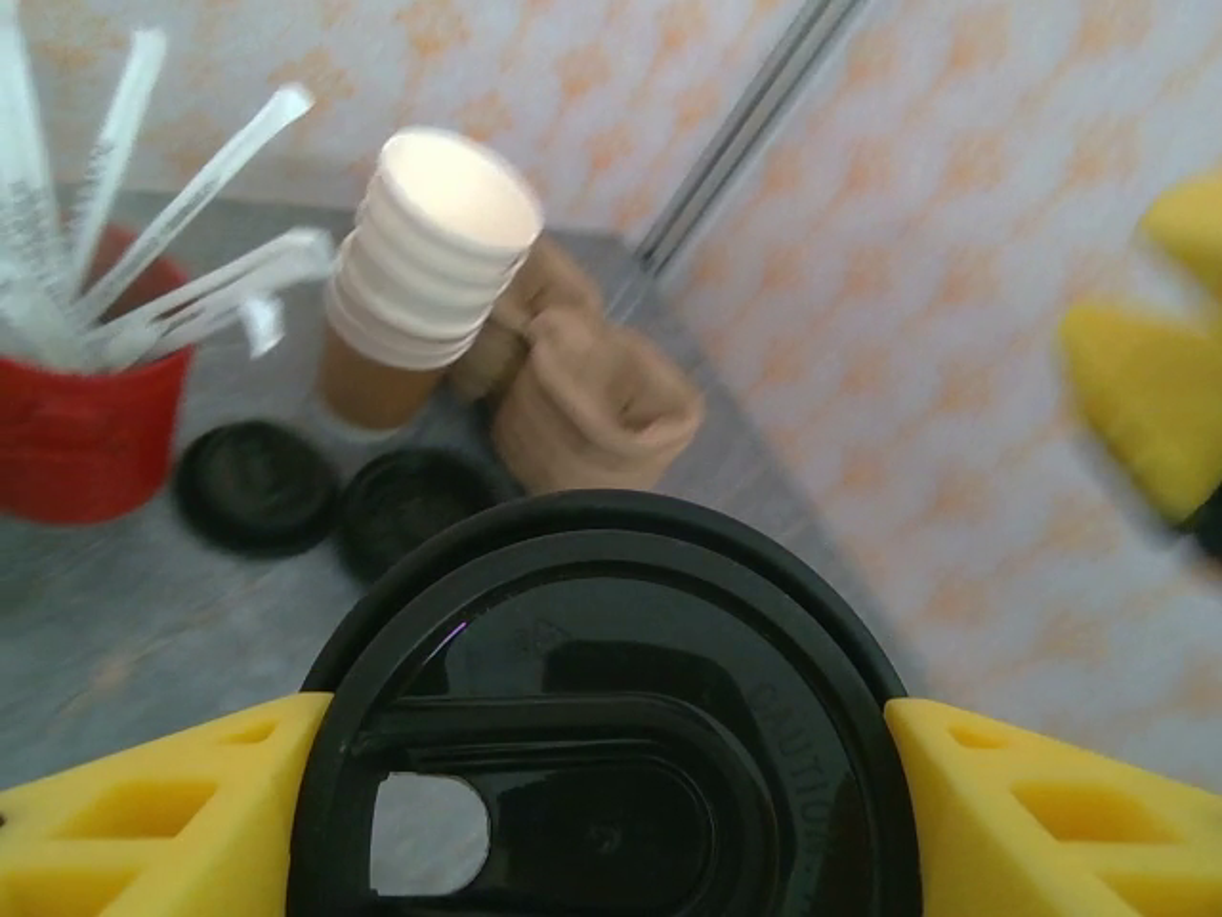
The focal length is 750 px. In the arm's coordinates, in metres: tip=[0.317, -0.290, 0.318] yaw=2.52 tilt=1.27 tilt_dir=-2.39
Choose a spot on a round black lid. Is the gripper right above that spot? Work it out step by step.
Round black lid: at (611, 631)
Where the gripper would land: (611, 738)
Gap right in the picture ≈ -0.004 m
Gap up in the picture ≈ 0.009 m
Picture right, in the arm's axes = (cos(yaw), sin(yaw)) = (cos(2.52), sin(2.52)) = (-0.813, 0.582)
Picture up, in the arm's axes = (-sin(yaw), cos(yaw)) = (-0.582, -0.813)
Move = gap right * picture right + gap up * picture up = -0.004 * (-0.813, 0.582) + 0.009 * (-0.582, -0.813) = (-0.002, -0.010) m
Target = tip + move = (0.317, -0.290) + (-0.002, -0.010) = (0.315, -0.300) m
Distance to move = sqrt((-0.002)^2 + (-0.010)^2) = 0.010 m
Lined up (within 0.02 m)? 0.010 < 0.02, so yes
